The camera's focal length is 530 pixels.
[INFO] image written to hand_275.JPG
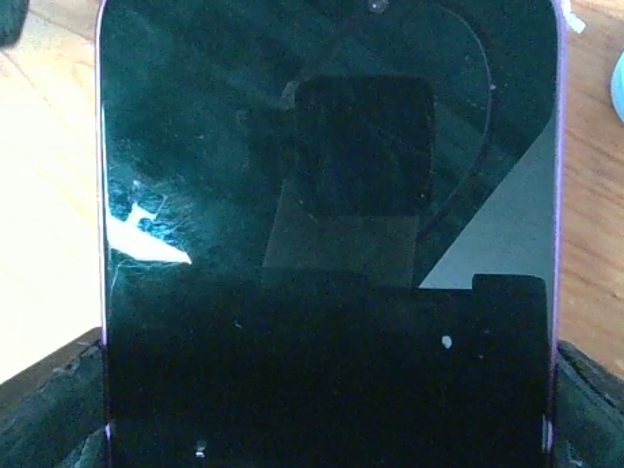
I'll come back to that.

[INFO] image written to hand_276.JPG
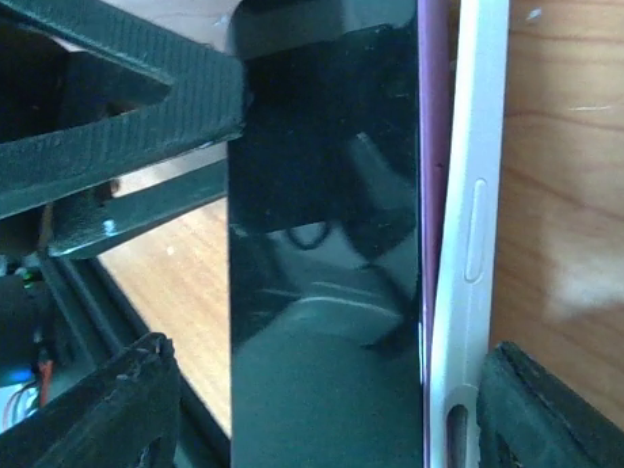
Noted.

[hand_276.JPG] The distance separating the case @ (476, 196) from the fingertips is 3.9 cm.
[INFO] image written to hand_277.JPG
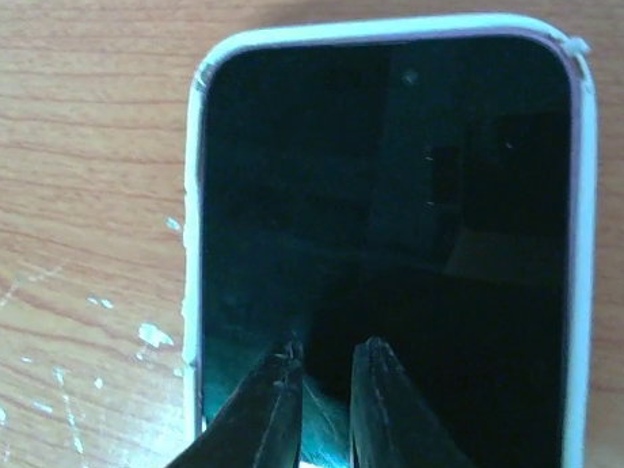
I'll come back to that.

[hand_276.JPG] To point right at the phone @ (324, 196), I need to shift 0.2 cm left and 1.8 cm up.
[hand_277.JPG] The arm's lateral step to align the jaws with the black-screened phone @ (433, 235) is 1.7 cm right.
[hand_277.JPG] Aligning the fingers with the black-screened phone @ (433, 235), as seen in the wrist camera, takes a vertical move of 2.2 cm up.
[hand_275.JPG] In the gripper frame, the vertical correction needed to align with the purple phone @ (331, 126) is 4.4 cm up.
